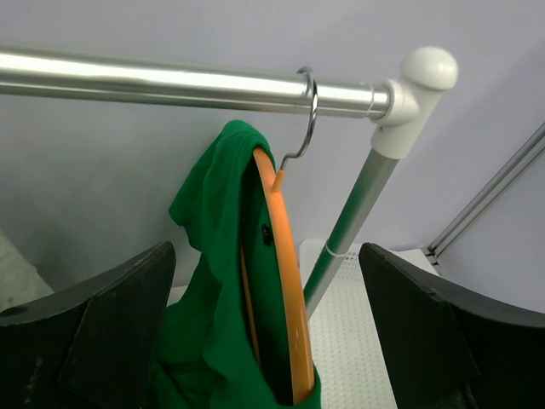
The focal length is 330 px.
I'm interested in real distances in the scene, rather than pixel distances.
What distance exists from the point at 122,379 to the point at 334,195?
21.33 inches

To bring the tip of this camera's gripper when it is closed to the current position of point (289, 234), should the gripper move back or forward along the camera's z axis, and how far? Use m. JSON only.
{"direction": "forward", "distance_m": 0.054}

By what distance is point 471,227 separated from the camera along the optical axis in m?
0.847

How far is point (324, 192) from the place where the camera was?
59.2 centimetres

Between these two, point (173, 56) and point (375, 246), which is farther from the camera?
point (173, 56)

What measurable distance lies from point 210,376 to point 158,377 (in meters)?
0.080

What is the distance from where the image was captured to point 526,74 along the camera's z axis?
1.761 ft

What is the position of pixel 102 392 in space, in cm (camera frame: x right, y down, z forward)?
(-4.4, 4.8, 8.5)

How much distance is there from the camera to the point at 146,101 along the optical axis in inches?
5.72

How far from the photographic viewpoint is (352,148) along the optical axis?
0.533 m

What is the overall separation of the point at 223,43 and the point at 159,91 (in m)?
0.243

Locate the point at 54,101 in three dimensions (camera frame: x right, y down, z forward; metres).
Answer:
(-0.225, -0.108, 0.336)

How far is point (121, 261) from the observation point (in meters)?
0.557

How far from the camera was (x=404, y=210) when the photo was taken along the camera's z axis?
0.740m

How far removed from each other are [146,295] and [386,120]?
154 mm

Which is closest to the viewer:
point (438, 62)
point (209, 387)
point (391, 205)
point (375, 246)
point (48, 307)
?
point (48, 307)

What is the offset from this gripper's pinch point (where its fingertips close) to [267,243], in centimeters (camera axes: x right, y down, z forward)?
(-0.3, 0.8, 10.3)

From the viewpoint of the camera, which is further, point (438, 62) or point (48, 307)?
point (438, 62)

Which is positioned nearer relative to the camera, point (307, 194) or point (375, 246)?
point (375, 246)

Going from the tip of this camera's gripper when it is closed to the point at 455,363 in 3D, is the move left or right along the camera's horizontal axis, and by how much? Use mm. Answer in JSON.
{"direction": "right", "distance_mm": 43}

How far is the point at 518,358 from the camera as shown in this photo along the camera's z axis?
0.055 meters

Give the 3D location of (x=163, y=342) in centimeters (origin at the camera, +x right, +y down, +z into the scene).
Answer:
(-19.1, 23.4, 57.3)

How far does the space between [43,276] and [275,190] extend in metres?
0.491

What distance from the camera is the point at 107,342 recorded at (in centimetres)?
8.7

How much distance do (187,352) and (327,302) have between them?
30.5 centimetres

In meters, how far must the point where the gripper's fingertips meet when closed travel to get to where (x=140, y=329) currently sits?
0.062

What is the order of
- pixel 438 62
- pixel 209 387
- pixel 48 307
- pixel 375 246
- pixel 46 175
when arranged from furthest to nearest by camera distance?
1. pixel 209 387
2. pixel 46 175
3. pixel 438 62
4. pixel 375 246
5. pixel 48 307
